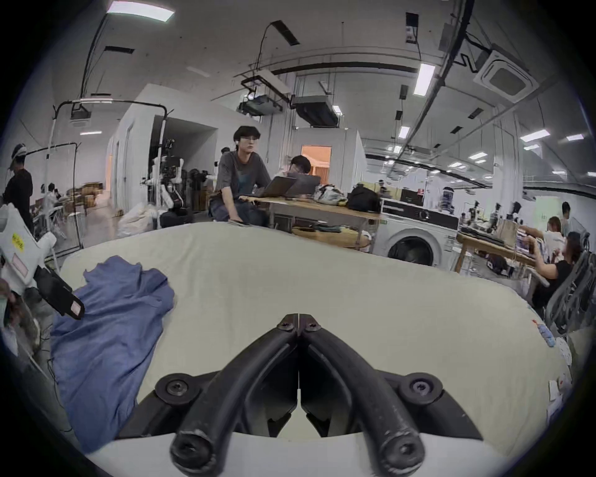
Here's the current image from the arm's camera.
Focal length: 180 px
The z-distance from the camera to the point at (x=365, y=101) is 5.61 m.
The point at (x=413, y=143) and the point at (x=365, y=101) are 2.89 m apart.
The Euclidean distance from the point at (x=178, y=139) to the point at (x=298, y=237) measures 5.88 m.
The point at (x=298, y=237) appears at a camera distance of 1.04 m.
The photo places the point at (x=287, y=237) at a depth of 1.01 m.
